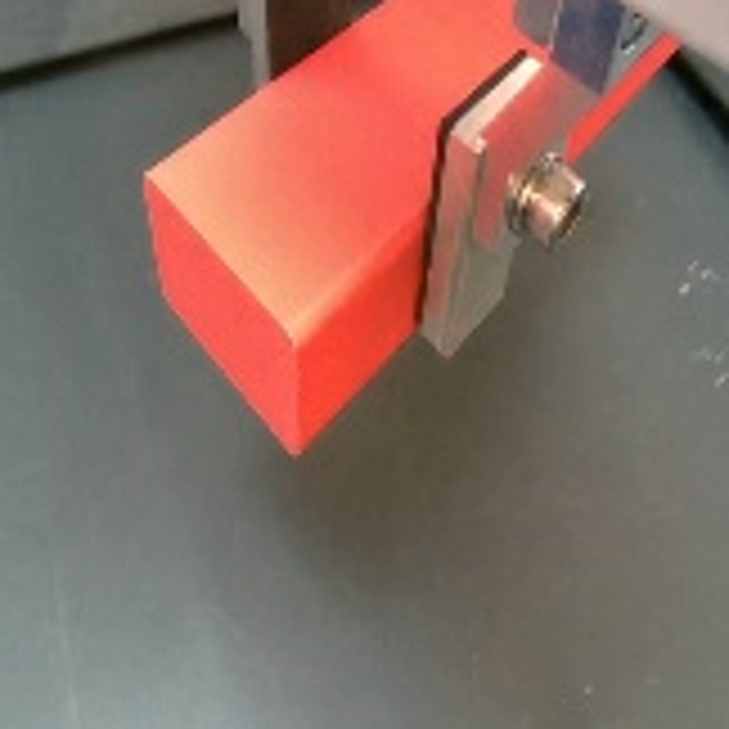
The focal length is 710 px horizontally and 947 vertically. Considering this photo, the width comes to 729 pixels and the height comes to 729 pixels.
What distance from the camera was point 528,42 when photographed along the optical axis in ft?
0.500

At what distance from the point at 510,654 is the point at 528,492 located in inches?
1.39

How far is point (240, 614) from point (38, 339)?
94mm

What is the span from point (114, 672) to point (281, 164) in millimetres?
101

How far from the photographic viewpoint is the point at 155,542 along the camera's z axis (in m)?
0.182

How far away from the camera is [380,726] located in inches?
6.46

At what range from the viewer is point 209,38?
28.5 centimetres

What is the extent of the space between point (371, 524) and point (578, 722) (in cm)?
6.1

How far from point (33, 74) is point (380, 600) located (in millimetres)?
208

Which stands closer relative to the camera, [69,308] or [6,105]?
[69,308]

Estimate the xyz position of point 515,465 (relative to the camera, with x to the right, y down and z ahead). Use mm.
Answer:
(42, 21, 199)

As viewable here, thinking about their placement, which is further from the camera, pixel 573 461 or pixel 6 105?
pixel 6 105

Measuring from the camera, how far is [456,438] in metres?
0.202

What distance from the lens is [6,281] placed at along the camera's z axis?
220 millimetres

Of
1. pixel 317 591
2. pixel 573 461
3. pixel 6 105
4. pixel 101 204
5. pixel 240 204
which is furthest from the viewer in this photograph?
pixel 6 105

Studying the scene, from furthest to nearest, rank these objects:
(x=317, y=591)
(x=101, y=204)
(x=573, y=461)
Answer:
(x=101, y=204) > (x=573, y=461) > (x=317, y=591)

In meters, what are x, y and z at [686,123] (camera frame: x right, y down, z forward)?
(0.122, -0.068, 0.272)

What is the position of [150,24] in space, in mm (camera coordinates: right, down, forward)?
(-84, -100, 272)

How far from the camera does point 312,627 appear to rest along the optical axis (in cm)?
17.4

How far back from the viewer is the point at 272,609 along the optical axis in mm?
176

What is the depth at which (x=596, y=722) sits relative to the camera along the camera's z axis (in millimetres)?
167

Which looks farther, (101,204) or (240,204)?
(101,204)

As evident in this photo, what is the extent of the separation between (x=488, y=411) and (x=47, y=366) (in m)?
0.131
